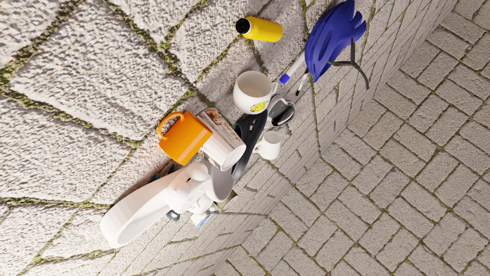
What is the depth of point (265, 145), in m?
1.31
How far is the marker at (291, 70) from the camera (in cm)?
107.0
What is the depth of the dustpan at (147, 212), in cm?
91.1
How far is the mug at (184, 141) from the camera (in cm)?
76.8
